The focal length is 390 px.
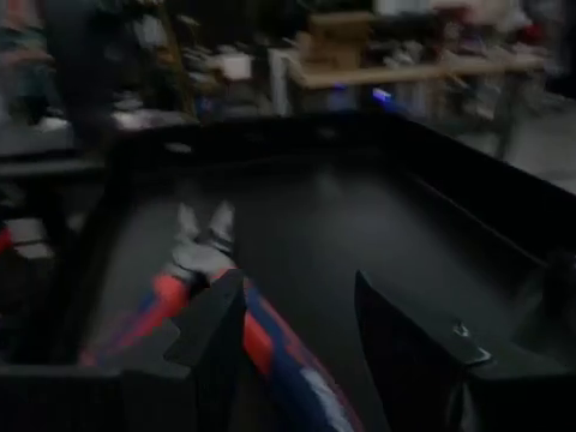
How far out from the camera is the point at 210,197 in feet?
0.943

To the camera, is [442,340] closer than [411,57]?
Yes

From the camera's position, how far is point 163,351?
61 millimetres

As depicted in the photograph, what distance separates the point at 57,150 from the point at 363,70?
5.253 ft

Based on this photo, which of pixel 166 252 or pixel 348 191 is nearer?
pixel 166 252

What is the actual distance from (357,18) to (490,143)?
114.6 centimetres

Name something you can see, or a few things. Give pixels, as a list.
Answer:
- pliers [257, 342]

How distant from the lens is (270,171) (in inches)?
13.00

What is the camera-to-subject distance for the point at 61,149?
3.244 feet

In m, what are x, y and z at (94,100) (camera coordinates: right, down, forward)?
(-0.524, -0.313, 1.015)

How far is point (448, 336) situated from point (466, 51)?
98.95 inches

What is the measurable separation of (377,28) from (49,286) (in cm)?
215.9

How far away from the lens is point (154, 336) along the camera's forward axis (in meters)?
0.066

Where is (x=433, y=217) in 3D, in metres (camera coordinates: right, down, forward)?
(0.094, 0.001, 0.259)

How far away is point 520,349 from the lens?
0.215ft

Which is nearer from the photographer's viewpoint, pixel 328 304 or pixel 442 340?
pixel 442 340

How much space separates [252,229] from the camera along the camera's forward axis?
0.817ft

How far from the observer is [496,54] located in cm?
220.0
